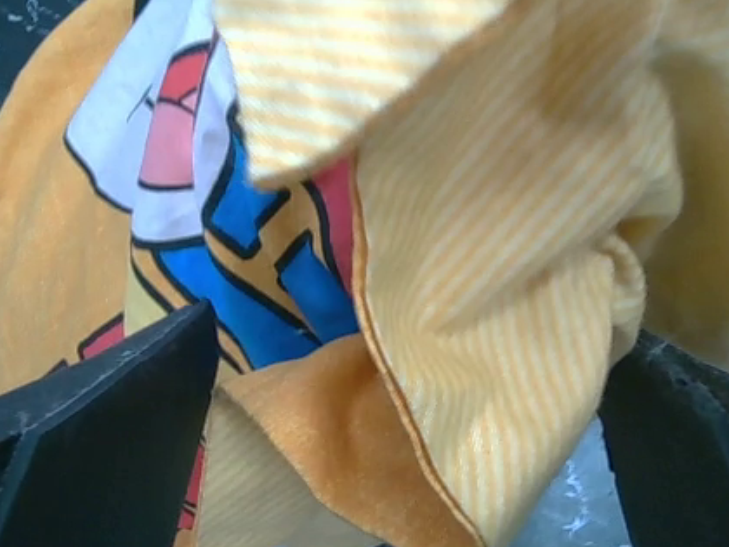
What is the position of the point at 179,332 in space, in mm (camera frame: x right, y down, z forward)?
(-34, 11, 131)

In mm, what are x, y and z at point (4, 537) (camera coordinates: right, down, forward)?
(-39, 29, 77)

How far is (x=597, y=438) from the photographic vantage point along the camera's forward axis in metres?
0.396

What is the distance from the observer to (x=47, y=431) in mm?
86

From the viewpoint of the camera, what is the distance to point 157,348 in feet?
0.395

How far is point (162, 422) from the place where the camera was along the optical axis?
0.400 ft

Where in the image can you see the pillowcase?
(525,219)

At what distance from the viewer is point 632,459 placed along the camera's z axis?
0.119 m

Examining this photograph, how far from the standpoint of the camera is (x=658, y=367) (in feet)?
0.352

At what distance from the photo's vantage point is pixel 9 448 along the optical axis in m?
0.080

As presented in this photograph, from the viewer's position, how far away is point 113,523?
104 millimetres
